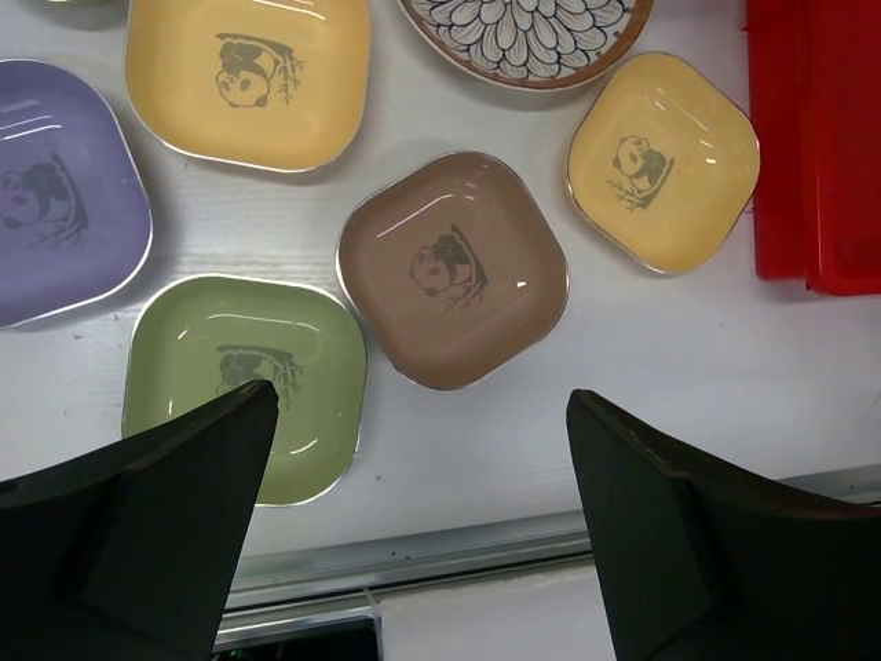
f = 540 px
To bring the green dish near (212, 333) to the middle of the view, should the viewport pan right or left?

Left

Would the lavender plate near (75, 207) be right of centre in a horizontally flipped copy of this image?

Yes

